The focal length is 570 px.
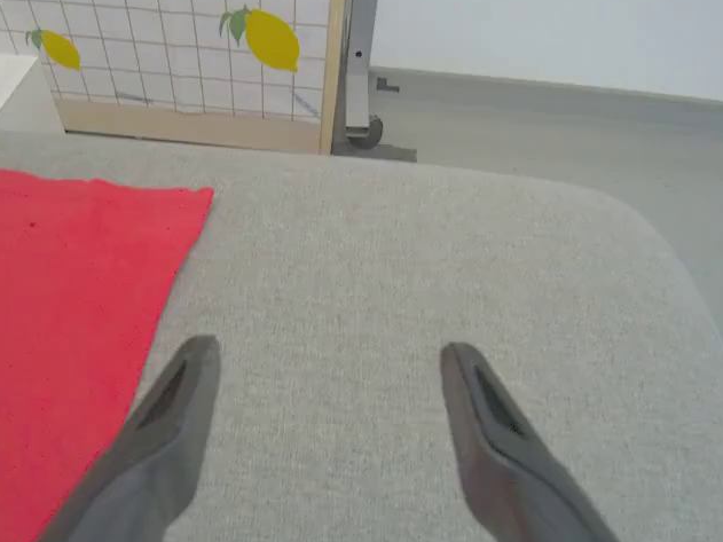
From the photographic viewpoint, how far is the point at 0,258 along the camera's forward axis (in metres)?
0.327

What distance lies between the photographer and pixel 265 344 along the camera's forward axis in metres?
0.312

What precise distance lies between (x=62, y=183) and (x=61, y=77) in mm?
635

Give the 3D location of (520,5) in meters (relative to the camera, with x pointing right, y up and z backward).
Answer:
(0.269, 0.451, -1.010)

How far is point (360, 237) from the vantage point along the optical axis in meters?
0.384

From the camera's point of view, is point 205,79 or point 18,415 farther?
point 205,79

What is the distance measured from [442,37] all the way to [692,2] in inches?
16.11

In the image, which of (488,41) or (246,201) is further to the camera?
(488,41)

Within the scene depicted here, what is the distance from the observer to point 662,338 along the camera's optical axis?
1.252 ft

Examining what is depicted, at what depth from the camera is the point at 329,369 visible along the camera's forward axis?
0.307m

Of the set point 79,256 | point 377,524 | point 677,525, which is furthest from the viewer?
point 79,256

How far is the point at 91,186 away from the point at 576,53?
958mm

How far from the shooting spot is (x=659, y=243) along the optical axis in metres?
0.448

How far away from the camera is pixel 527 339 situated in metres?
0.350

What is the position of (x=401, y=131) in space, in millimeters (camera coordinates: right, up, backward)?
(74, 262, -1094)

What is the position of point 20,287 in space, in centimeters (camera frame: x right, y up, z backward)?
(-20.0, -0.9, -31.3)

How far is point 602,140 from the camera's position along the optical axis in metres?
1.154

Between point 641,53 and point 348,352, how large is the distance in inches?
39.80

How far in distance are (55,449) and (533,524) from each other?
250mm

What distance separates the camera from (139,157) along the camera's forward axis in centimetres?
41.9

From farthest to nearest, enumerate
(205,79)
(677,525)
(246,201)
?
1. (205,79)
2. (246,201)
3. (677,525)

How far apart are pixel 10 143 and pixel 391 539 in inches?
15.37

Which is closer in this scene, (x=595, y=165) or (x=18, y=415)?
(x=18, y=415)
